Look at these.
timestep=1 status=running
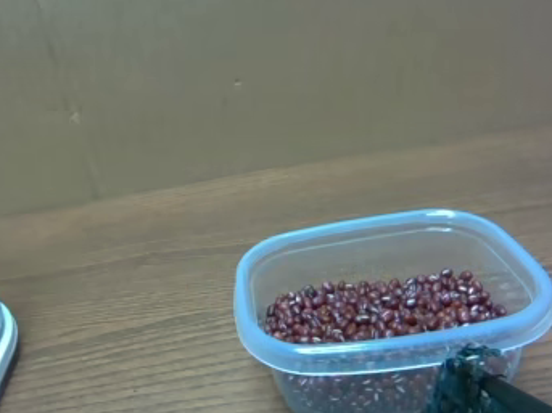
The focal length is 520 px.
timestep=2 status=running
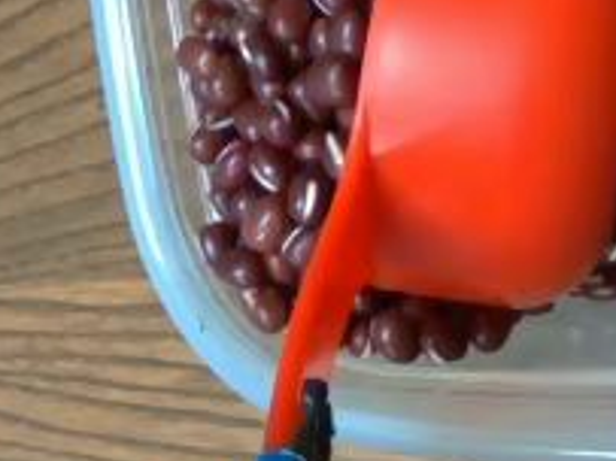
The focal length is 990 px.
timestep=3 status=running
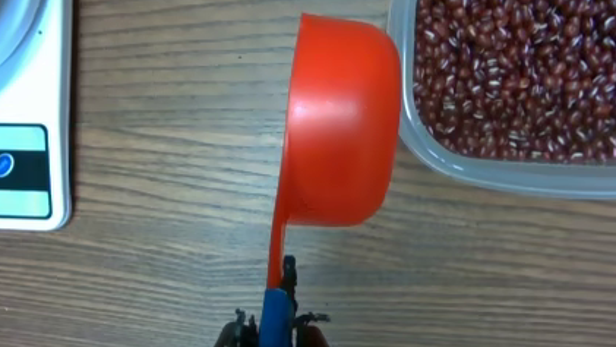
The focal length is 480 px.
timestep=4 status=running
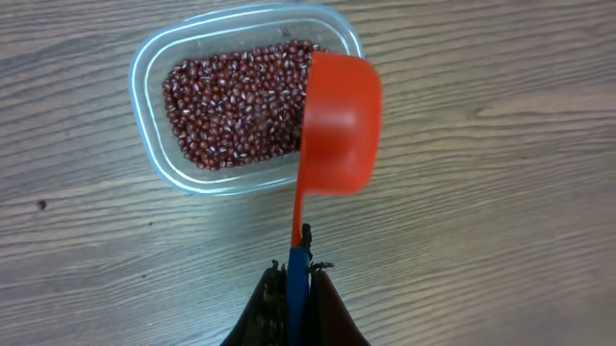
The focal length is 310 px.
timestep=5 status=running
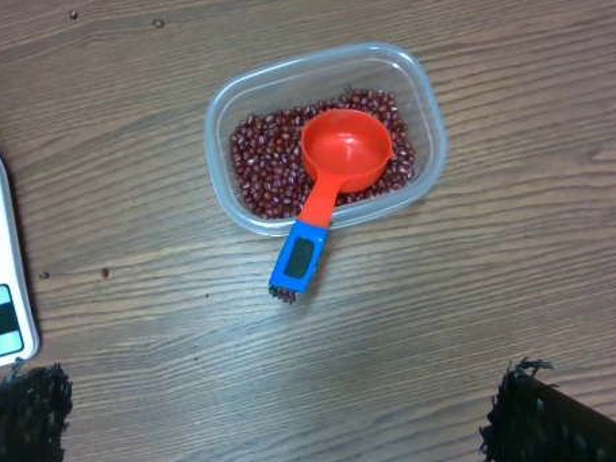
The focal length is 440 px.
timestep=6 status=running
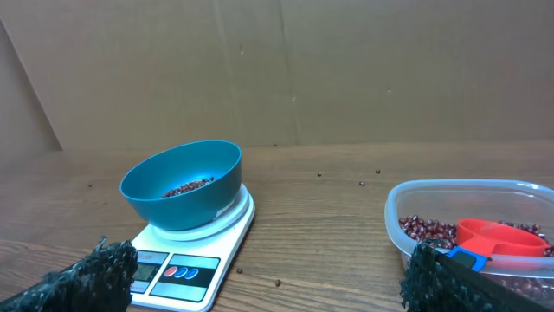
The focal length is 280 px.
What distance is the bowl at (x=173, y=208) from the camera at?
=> The distance from the camera to the bowl at (x=173, y=208) comes out to 327 mm.
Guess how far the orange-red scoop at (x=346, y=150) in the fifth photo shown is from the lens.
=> The picture puts the orange-red scoop at (x=346, y=150) in the fifth photo shown at a depth of 339 mm.
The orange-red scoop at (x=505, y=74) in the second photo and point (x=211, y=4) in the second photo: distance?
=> The direct distance between the orange-red scoop at (x=505, y=74) in the second photo and point (x=211, y=4) in the second photo works out to 54 mm.
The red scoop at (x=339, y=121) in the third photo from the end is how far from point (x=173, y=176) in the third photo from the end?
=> The red scoop at (x=339, y=121) in the third photo from the end lies at a distance from point (x=173, y=176) in the third photo from the end of about 142 mm.
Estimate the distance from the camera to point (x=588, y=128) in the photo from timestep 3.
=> Relative to the camera, point (x=588, y=128) in the photo from timestep 3 sits at a depth of 241 mm.
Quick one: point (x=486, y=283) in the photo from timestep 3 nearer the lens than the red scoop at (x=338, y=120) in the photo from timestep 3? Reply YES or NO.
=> NO
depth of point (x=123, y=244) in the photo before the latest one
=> The distance from the camera to point (x=123, y=244) in the photo before the latest one comes out to 360 mm.
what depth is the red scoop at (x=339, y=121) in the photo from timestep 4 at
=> The range from the camera to the red scoop at (x=339, y=121) in the photo from timestep 4 is 112 mm.
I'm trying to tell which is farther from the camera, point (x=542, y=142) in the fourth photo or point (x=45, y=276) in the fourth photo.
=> Checking point (x=542, y=142) in the fourth photo against point (x=45, y=276) in the fourth photo, the farther from the camera turns out to be point (x=542, y=142) in the fourth photo.
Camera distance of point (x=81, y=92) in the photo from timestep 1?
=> From the lens, point (x=81, y=92) in the photo from timestep 1 is about 562 mm away.
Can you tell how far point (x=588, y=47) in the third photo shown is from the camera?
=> The range from the camera to point (x=588, y=47) in the third photo shown is 237 mm.
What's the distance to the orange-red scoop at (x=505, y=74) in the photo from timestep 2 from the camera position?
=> The orange-red scoop at (x=505, y=74) in the photo from timestep 2 is at a depth of 106 mm.
